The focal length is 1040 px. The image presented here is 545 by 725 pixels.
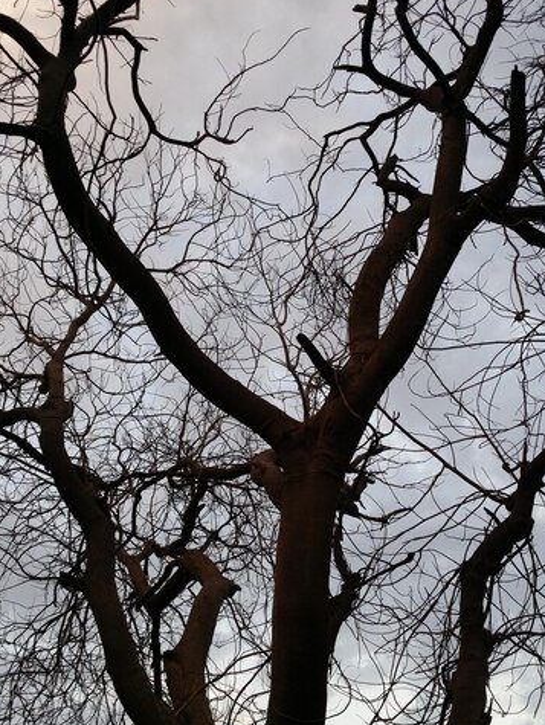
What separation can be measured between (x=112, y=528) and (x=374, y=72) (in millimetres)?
2538

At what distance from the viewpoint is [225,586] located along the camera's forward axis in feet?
17.7

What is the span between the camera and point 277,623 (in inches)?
153

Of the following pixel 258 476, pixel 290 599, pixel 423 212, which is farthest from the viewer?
pixel 423 212

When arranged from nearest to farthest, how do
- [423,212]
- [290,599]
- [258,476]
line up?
[290,599], [258,476], [423,212]

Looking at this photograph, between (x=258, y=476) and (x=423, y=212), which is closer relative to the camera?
(x=258, y=476)

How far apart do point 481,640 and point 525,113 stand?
211cm

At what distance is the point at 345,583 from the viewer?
186 inches

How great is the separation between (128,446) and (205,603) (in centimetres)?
134

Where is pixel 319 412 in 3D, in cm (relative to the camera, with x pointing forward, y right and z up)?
(438, 20, -21)

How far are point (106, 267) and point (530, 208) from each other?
185cm

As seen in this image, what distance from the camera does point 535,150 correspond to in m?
3.95

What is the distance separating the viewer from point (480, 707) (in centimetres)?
402

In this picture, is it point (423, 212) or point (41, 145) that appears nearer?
point (41, 145)

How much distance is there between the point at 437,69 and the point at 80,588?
115 inches

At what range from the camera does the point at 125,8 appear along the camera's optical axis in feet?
14.7

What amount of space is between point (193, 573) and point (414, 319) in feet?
6.89

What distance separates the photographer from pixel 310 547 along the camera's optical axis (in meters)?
4.00

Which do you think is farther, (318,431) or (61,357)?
(61,357)

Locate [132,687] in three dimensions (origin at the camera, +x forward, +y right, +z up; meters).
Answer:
(4.42, -0.60, -1.38)

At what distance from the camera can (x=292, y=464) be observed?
4310mm

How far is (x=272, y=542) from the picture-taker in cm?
608

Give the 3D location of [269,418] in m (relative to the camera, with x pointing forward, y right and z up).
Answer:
(4.44, -0.01, -0.24)
